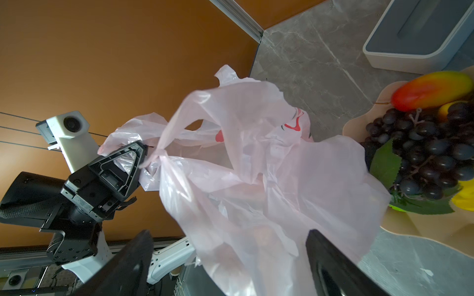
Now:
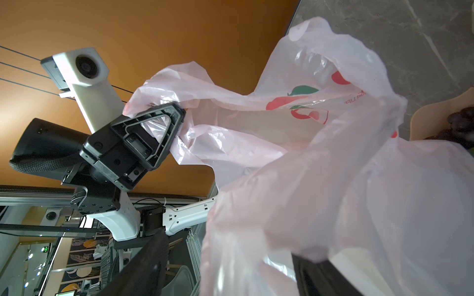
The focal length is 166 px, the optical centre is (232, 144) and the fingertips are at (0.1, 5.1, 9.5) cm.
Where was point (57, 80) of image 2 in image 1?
[47, 136]
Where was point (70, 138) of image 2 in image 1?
[52, 185]
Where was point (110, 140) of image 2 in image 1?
[88, 176]
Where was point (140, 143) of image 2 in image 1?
[113, 178]
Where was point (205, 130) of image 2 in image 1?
[165, 160]
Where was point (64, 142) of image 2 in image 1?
[47, 188]
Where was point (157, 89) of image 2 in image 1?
[125, 133]
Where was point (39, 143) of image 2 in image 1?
[24, 191]
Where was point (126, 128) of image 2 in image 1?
[101, 166]
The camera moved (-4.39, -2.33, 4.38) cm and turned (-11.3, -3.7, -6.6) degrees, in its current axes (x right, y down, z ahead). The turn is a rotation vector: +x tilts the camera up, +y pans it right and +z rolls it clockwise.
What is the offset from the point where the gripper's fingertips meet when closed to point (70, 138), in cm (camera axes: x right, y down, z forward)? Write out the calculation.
Same point in image 1: (52, 185)
Lens distortion: small, but non-square pixels can throw off triangulation
Depth ≈ 22.4 cm
Right of the camera = (x - centre x) * depth / focal length = (70 - 232) * 22.4 / 166 = -21.9 cm
Down from the camera = (y - centre y) * depth / focal length = (138 - 144) * 22.4 / 166 = -0.8 cm
From the fingertips = (right, down, depth) - fingertips = (-21.9, -0.8, 22.4) - (0.1, 5.1, 9.5) = (-22.0, -5.9, 12.9) cm
Between the fingers? no
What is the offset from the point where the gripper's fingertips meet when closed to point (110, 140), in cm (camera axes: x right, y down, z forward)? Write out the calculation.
Same point in image 1: (88, 176)
Lens distortion: small, but non-square pixels can throw off triangulation
Depth ≈ 18.3 cm
Right of the camera ≈ -13.3 cm
Down from the camera ≈ -0.4 cm
From the fingertips = (right, down, depth) - fingertips = (-13.3, -0.4, 18.3) - (0.1, 5.1, 9.5) = (-13.4, -5.5, 8.8) cm
Between the fingers? no
